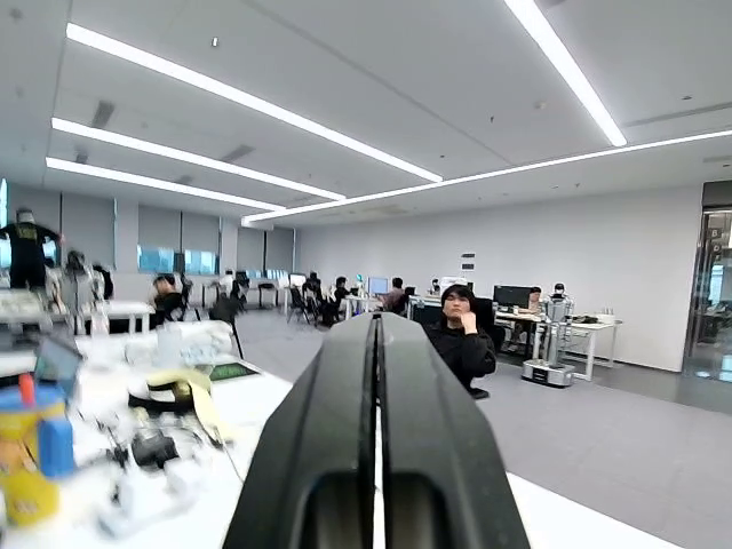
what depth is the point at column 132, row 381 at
107.4 cm from the camera.
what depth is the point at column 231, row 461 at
68.6 cm from the camera.
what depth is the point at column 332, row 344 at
8.0 cm from the camera.
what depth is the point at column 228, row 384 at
112.2 cm from the camera.
